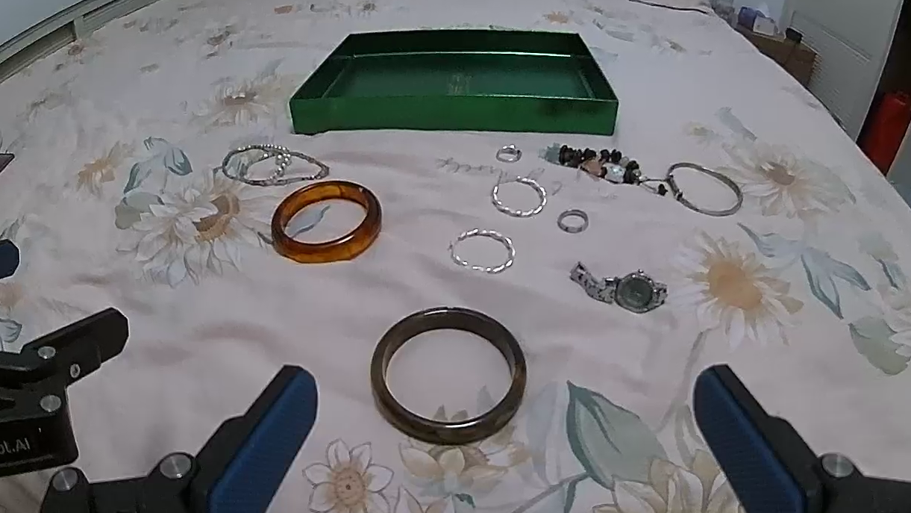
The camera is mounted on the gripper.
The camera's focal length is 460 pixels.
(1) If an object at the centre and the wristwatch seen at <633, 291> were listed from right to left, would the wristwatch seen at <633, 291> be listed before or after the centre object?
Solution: before
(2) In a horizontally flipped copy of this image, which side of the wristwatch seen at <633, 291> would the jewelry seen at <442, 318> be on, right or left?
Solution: right
